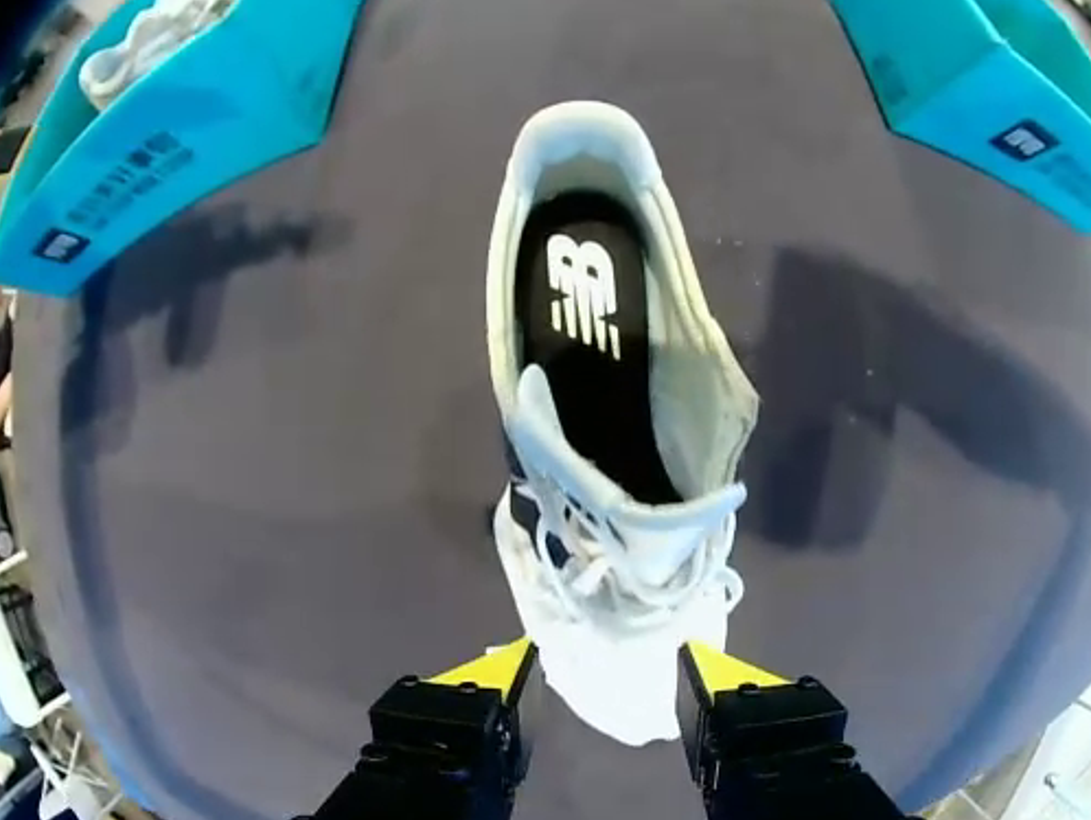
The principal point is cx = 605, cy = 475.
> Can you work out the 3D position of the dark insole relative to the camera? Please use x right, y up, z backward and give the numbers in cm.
-1.2, 7.9, -19.6
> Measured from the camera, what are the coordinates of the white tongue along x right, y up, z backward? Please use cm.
-2.3, 1.2, -13.4
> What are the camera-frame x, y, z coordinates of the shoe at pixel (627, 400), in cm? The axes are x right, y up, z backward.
0.7, 3.3, -20.5
